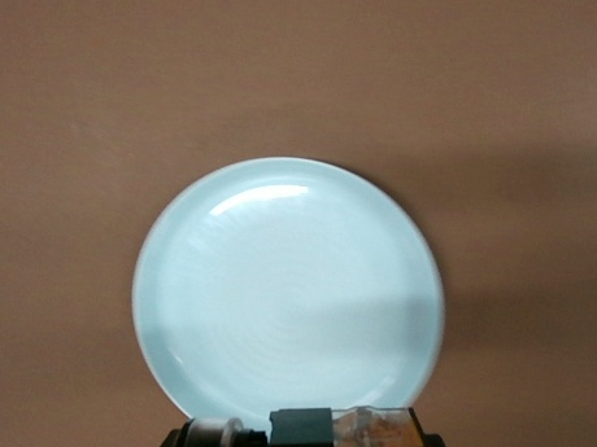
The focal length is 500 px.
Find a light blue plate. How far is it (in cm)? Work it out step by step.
Position in the image: (288, 292)
Opposite edges: (134, 314), (435, 265)
Size in pixels = sqrt((435 - 134)^2 + (314 - 265)^2) = 305 px
Physical size: about 18.4 cm
Distance = focal length * physical size / size in pixels = 500 * 18.4 / 305 = 30.2 cm
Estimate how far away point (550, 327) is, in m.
0.311
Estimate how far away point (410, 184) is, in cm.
29.8
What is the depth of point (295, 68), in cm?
28.9
